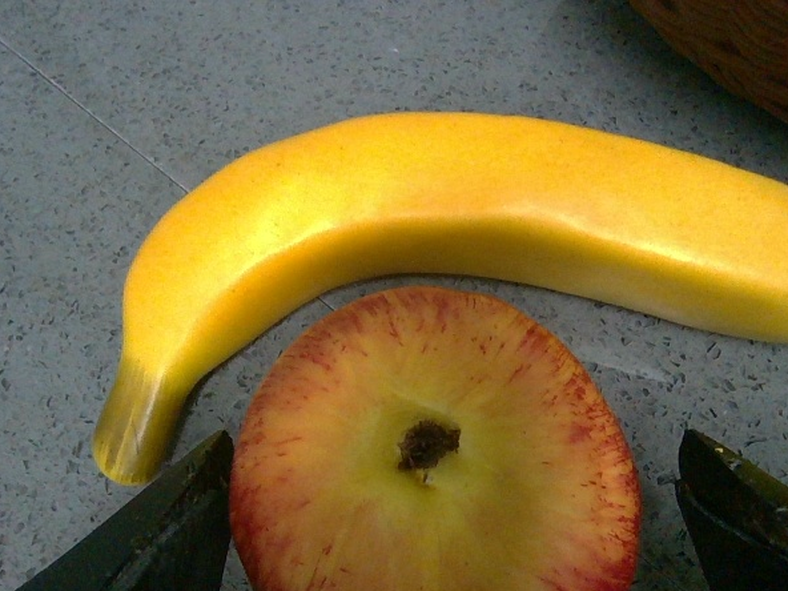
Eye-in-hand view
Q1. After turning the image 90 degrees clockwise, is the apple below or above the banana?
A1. above

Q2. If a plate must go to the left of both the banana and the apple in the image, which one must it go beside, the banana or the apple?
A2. the apple

